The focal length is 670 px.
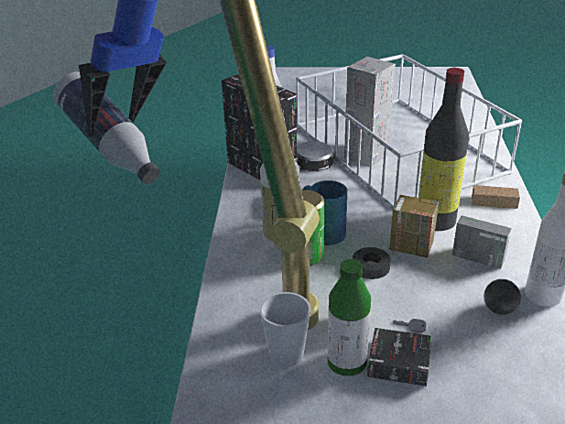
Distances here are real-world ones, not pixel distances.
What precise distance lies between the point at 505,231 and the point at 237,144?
58.6 cm

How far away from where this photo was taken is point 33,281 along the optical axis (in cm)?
226.7

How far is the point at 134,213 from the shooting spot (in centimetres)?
259.4

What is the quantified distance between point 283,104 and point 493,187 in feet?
1.464

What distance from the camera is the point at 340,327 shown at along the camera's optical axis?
920mm

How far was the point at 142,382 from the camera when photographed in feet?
6.185

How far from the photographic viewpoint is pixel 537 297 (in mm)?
1080

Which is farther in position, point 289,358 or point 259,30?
point 289,358

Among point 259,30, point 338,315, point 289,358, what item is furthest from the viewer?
point 289,358

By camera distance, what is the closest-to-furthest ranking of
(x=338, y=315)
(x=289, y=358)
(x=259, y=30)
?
(x=259, y=30) → (x=338, y=315) → (x=289, y=358)

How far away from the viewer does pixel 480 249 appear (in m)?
1.163

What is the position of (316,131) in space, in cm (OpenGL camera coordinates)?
(7.7, 18.4, -154.4)

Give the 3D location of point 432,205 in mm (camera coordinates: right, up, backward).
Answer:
(262, 11, -1176)

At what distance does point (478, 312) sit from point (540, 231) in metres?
0.161

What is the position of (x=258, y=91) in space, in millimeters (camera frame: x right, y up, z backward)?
(-30, 152, -851)

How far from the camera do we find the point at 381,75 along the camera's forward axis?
4.468ft

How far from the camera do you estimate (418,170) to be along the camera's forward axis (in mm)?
1295

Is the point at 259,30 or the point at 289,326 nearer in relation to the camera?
the point at 259,30

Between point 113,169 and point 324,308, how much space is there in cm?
198.1

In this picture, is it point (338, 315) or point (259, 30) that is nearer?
point (259, 30)

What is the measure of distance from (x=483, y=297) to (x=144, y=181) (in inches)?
21.89

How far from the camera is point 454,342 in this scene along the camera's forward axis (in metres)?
1.019

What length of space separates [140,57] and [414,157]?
0.762m
